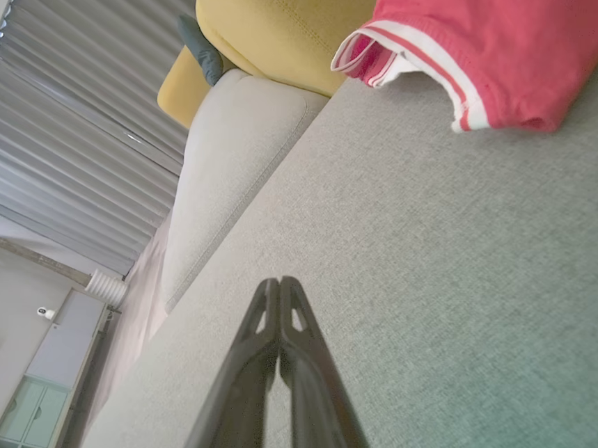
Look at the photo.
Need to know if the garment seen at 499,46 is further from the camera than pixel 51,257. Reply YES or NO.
NO
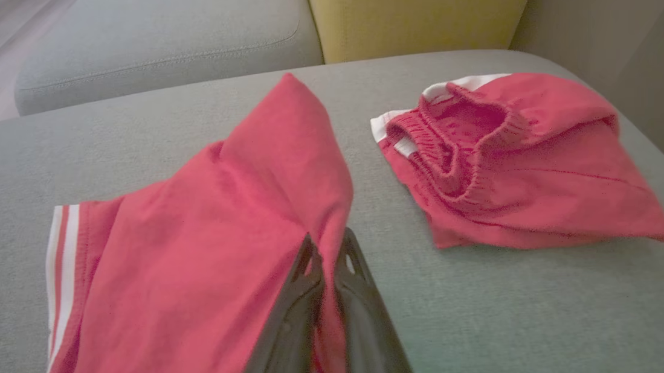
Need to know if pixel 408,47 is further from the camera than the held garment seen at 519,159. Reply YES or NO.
YES
